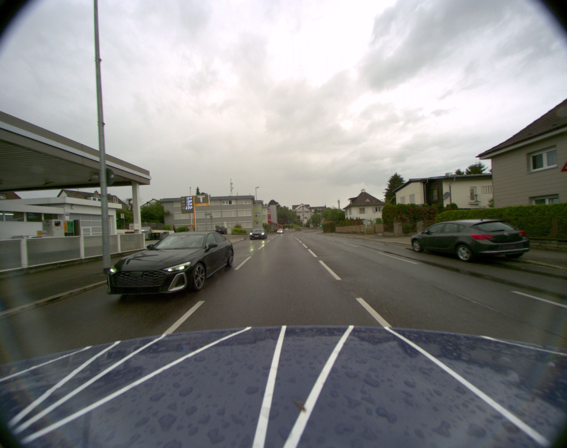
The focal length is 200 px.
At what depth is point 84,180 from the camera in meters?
11.6

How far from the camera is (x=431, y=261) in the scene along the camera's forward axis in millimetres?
8162

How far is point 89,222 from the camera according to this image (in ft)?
63.4

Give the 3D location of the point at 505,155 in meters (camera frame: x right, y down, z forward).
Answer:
(15.83, -5.04, 14.28)

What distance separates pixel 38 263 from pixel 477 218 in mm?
19990

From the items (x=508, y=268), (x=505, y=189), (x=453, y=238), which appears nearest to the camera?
(x=508, y=268)

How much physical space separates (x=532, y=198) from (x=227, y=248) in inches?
762

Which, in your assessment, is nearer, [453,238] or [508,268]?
[508,268]

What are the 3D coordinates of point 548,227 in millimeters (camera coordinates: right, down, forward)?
(10632, 52, 8006)

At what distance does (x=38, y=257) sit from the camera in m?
7.17

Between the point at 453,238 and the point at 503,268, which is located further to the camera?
the point at 453,238

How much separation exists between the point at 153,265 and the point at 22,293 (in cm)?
398

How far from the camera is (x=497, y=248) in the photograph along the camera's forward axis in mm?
6451

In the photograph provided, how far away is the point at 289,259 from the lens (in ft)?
31.8

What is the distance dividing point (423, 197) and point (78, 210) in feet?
131

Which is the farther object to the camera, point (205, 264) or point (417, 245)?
point (417, 245)

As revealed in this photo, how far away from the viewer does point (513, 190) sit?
13855mm

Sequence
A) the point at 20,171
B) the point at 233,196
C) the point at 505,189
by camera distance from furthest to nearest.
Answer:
the point at 233,196, the point at 505,189, the point at 20,171

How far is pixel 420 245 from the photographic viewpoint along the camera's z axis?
956 centimetres

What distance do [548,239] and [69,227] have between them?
23.3 m

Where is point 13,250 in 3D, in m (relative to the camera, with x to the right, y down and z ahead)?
(-8.87, 0.79, 6.52)

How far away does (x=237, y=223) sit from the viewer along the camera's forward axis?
2104 inches

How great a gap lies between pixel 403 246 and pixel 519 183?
9.11 m
